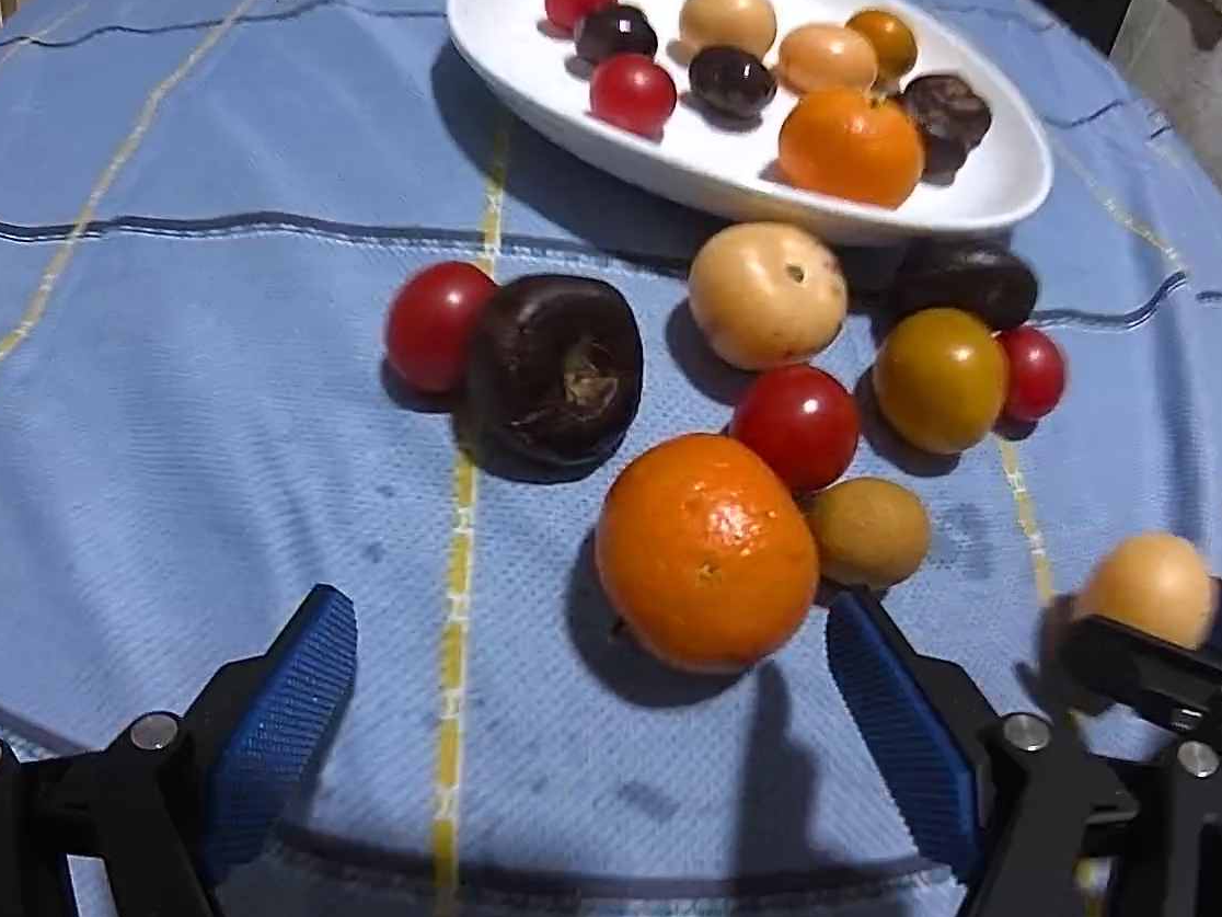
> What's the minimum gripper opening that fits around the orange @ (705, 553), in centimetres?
Just about 3.7 centimetres.
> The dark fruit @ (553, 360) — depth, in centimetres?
Estimated at 14.0 centimetres.
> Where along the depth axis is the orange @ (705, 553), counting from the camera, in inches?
Estimated at 4.3 inches.
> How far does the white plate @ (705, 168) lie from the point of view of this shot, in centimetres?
That's 16.4 centimetres.
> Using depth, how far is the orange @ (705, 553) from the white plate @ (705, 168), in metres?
I'd say 0.103 metres.
